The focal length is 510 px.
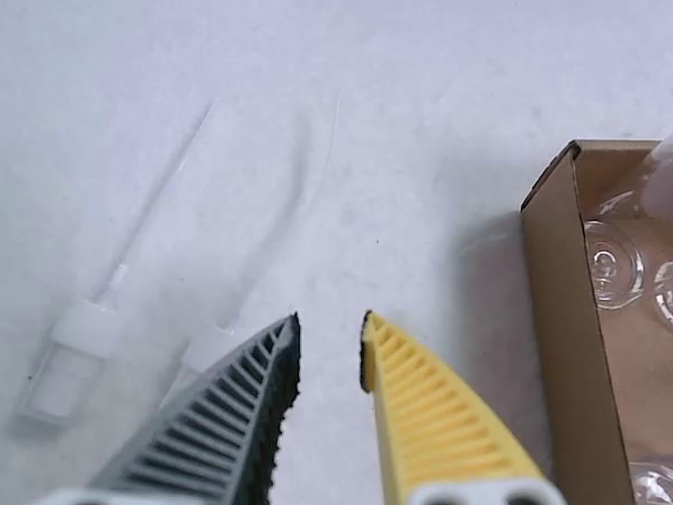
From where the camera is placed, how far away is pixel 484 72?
0.867 feet

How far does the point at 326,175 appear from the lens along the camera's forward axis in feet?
0.771

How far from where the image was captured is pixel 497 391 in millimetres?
198

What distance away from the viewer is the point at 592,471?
15.9 cm

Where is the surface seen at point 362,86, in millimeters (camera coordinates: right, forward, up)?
(13, 257, 84)

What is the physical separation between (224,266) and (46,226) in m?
0.078

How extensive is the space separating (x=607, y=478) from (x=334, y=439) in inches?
3.52

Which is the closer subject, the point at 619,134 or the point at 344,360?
the point at 344,360

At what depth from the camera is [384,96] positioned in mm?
255

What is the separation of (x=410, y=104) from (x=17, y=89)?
0.623ft

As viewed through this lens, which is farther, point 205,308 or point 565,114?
point 565,114

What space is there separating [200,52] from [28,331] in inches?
6.10

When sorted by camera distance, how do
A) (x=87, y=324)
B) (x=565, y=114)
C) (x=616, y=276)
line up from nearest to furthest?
(x=87, y=324), (x=616, y=276), (x=565, y=114)

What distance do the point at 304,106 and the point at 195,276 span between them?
0.329 ft

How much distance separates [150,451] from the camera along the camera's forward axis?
8.2cm

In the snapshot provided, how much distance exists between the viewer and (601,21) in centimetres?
28.3

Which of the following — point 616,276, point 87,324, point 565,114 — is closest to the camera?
point 87,324

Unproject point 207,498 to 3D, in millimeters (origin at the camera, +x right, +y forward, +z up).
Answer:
(-19, 76, -36)

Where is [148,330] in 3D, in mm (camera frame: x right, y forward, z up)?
(-74, 201, -31)

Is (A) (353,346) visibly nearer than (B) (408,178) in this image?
Yes

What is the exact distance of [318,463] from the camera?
184 mm

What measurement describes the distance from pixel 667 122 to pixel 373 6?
0.164 metres

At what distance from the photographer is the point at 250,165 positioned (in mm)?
235
